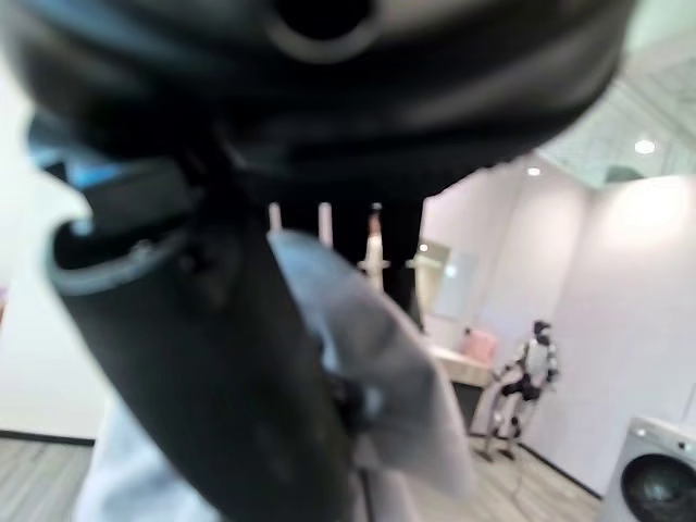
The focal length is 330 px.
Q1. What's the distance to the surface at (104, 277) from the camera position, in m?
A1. I'd say 0.054 meters.

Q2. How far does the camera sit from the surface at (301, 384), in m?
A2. Approximately 0.074 meters.

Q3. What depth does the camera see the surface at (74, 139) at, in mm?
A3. It's about 56 millimeters away.

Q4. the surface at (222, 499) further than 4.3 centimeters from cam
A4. Yes

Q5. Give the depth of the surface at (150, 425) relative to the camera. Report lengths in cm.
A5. Approximately 6.6 centimeters.

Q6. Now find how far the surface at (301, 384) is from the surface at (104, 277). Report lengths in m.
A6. About 0.043 meters.

